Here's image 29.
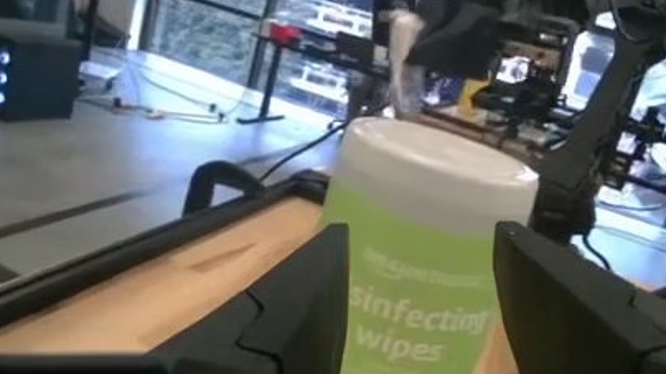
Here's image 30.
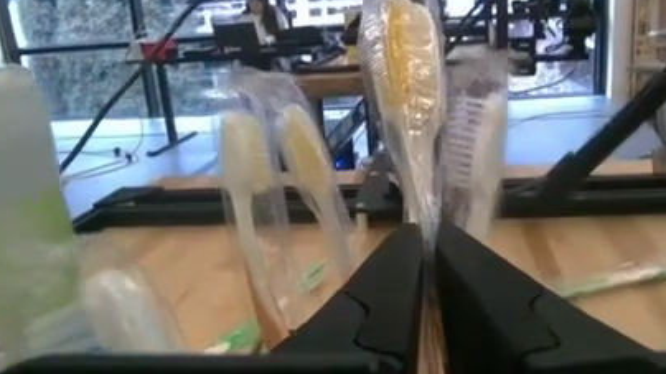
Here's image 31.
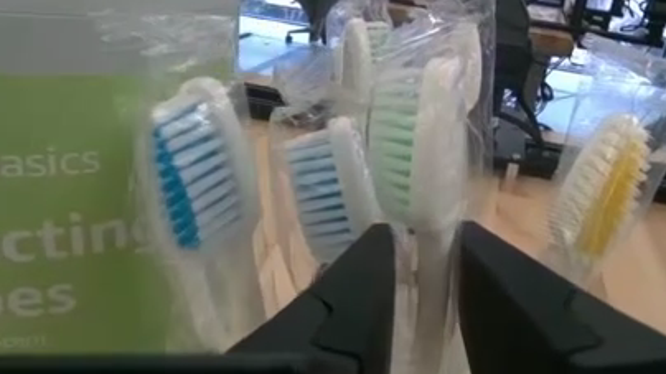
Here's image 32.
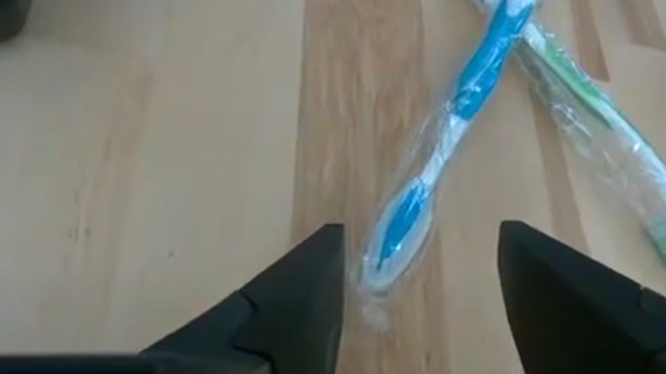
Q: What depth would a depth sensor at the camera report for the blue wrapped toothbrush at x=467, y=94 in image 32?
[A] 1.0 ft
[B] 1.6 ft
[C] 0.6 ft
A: [C]
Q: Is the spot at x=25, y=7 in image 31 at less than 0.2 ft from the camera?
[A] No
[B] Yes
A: [A]
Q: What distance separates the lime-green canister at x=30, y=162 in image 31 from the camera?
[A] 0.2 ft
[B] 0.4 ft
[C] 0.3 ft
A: [B]
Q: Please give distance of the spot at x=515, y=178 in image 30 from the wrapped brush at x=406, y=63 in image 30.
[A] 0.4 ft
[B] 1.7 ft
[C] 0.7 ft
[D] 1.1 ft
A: [B]
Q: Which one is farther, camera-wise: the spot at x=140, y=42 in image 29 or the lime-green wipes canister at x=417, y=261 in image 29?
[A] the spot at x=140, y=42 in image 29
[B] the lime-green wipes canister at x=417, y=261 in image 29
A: [A]
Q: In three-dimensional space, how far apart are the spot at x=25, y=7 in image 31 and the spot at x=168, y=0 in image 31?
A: 0.1 ft
